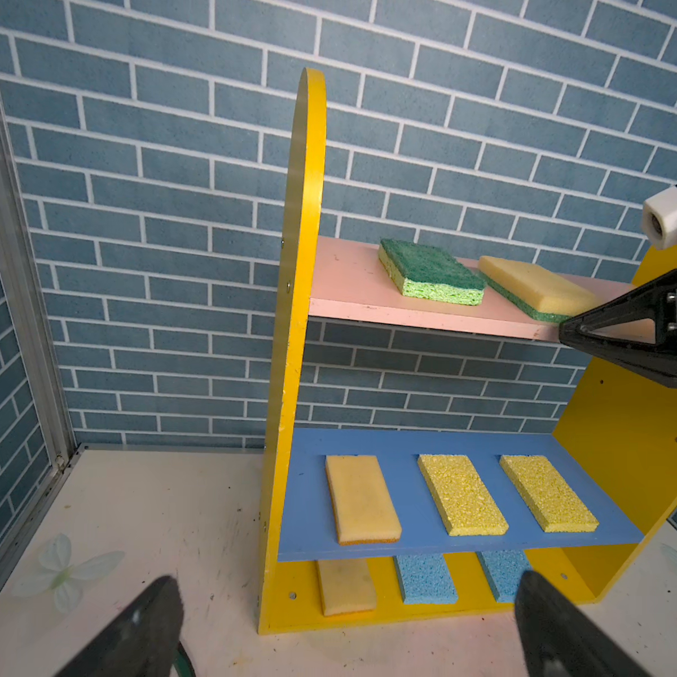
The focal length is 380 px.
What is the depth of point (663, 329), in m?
0.237
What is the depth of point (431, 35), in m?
0.474
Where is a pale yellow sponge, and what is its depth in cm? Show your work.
Pixel: (469, 511)
Edges: (445, 455), (480, 535)
Span in the image = √((480 - 445)² + (535 - 455)²) = 87 px
Real span ≈ 11.2 cm
Depth = focal length · real span / span in the image = 380 · 11.2 / 87 = 48.9 cm
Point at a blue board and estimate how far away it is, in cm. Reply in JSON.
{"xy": [307, 537], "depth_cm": 42.4}
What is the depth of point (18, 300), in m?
0.534
